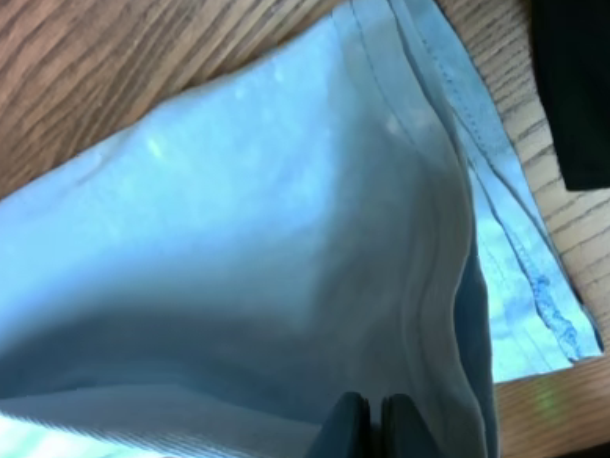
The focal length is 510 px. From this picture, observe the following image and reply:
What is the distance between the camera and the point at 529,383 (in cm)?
23.7

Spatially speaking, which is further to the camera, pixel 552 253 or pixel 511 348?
pixel 511 348

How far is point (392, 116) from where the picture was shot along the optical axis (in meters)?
0.15

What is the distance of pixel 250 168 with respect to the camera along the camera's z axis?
178 millimetres

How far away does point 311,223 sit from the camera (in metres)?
0.18

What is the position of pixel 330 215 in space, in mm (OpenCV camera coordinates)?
(9, -5, 177)

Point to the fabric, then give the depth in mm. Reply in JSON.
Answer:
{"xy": [221, 267], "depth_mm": 203}

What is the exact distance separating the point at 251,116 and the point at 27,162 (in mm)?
98

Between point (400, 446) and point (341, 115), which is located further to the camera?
point (341, 115)

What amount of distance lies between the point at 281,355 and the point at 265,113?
9.5cm

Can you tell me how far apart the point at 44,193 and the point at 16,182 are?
0.56 inches

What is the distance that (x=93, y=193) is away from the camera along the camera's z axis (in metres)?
0.20

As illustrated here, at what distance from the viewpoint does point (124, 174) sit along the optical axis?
194mm

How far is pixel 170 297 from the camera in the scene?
0.714 feet

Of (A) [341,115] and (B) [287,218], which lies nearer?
(A) [341,115]

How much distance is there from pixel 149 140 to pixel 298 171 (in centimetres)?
5.4

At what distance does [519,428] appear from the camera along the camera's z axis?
0.26m

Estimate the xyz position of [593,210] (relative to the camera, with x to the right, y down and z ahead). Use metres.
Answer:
(0.103, -0.007, 0.170)
